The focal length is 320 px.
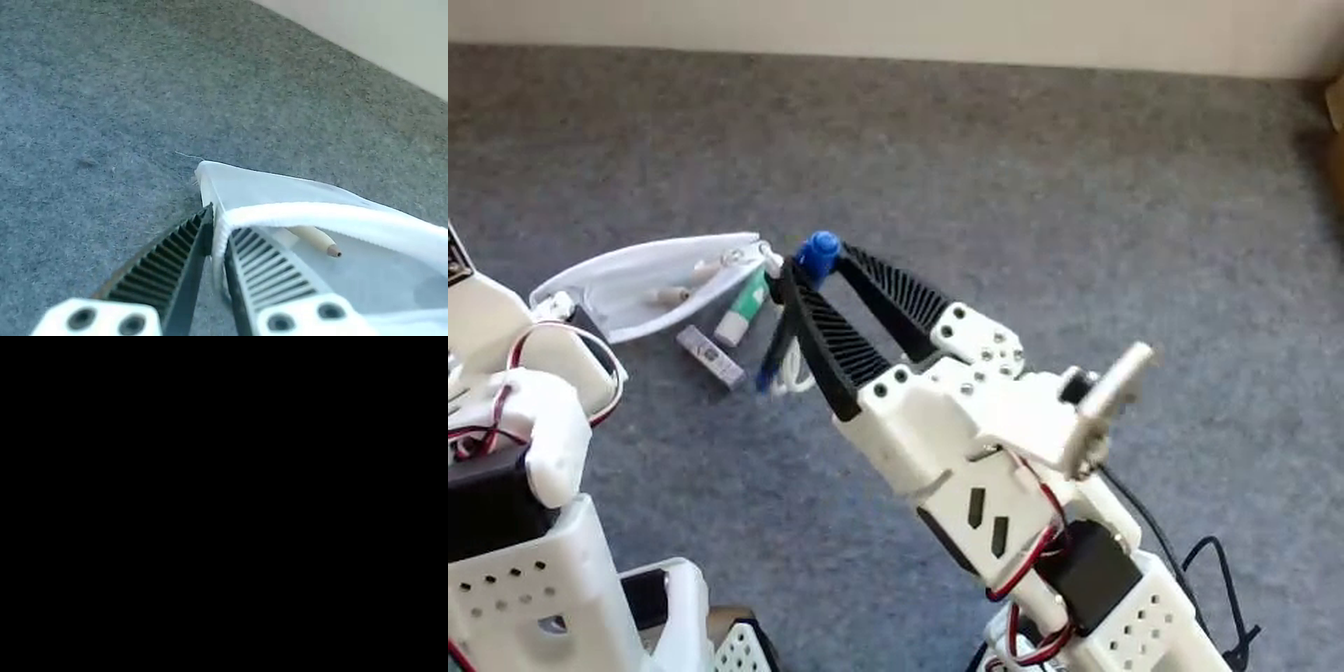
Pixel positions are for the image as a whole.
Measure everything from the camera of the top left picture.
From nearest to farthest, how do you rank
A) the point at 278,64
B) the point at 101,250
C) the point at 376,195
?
the point at 101,250 → the point at 376,195 → the point at 278,64

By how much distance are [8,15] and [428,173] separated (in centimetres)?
57.2

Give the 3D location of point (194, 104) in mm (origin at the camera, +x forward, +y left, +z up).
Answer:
(390, 37, 76)

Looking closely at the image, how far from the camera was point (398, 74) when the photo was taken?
1.487ft

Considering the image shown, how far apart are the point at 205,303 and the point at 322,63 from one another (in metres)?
0.366

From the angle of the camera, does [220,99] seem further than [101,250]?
Yes

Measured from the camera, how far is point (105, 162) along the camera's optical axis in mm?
333

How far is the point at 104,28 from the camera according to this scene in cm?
42.3

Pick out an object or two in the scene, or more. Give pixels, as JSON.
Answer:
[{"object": "beige pen", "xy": [315, 240]}]

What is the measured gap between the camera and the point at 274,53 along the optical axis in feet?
1.500

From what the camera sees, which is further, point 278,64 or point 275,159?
point 278,64

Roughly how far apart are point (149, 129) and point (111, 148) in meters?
0.046

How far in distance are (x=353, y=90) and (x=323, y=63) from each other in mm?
60

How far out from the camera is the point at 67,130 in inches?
13.48

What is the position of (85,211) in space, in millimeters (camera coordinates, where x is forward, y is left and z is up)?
(305, 133, -43)

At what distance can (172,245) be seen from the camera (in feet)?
0.363

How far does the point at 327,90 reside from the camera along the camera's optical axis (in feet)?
1.449

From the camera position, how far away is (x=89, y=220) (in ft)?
0.989
